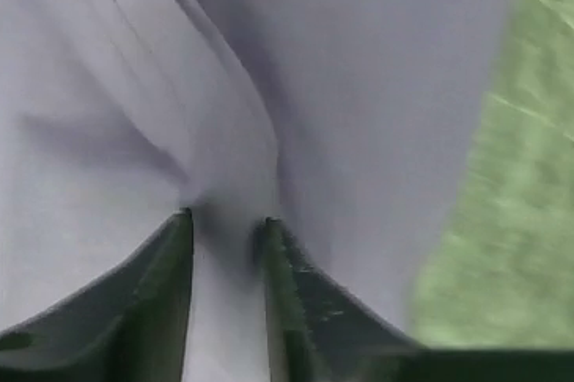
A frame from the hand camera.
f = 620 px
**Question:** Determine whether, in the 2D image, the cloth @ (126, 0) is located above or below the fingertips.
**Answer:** Above.

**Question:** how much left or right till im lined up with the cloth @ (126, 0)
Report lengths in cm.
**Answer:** 3.4 cm to the left.

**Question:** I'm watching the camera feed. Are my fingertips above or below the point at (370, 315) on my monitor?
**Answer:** Above.

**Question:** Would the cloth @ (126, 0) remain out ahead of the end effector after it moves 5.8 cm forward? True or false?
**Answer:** True.

